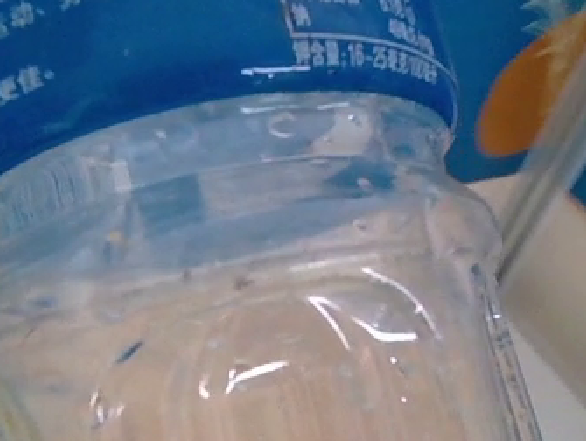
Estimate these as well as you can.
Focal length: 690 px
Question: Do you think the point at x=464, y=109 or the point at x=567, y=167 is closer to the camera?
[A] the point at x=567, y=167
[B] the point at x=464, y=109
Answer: [B] the point at x=464, y=109

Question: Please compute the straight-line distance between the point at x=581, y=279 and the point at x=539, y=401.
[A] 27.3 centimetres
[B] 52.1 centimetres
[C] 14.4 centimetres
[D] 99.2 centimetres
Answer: [C] 14.4 centimetres

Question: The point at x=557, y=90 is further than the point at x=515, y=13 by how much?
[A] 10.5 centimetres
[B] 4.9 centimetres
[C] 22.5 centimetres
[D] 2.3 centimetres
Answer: [A] 10.5 centimetres

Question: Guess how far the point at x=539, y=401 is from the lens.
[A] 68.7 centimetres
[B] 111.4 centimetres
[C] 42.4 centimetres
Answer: [A] 68.7 centimetres

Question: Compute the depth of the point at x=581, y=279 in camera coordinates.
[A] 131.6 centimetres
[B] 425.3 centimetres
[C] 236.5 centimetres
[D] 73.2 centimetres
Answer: [D] 73.2 centimetres

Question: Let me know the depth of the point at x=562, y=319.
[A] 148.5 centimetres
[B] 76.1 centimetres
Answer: [B] 76.1 centimetres

